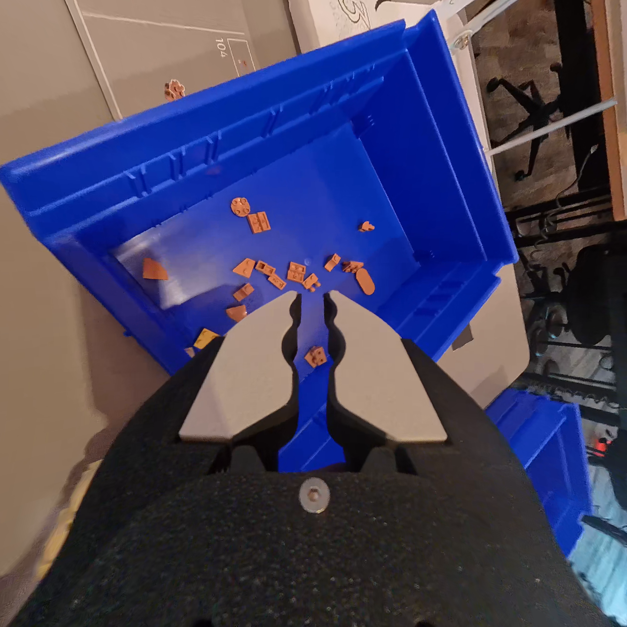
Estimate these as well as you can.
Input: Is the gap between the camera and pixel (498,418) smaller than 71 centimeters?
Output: Yes.
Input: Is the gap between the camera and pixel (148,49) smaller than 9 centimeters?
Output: No.
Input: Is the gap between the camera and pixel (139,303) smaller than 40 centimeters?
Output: Yes.
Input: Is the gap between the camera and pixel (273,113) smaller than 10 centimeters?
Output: No.
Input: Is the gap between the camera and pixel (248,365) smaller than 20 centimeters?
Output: Yes.
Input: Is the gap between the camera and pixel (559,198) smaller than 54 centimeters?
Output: No.
